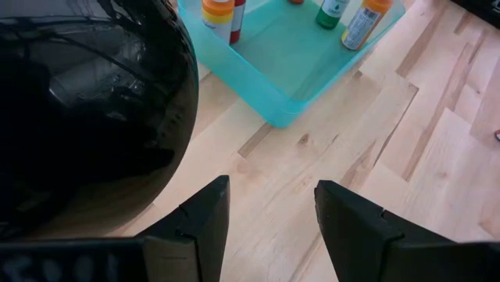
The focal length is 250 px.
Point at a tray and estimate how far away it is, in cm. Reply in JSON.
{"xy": [289, 59], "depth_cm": 35.1}
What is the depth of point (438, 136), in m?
0.34
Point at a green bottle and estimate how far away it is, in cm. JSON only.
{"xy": [325, 16], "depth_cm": 37.7}
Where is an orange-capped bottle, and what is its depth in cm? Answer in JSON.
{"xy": [376, 12], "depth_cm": 32.3}
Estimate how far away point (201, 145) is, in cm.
27.2
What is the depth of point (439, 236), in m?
0.06
